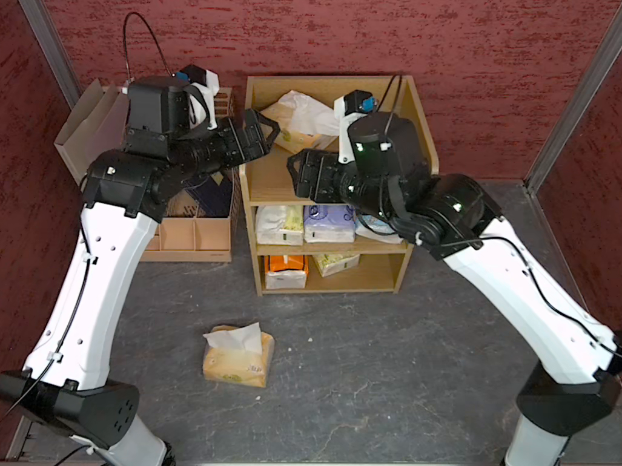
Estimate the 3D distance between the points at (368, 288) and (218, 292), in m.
0.343
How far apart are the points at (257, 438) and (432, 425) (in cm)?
33.0
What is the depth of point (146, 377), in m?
0.884
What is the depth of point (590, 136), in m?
1.037
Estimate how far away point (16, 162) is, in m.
0.855
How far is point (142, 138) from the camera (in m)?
0.496
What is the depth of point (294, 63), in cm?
99.4
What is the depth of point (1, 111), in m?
0.818
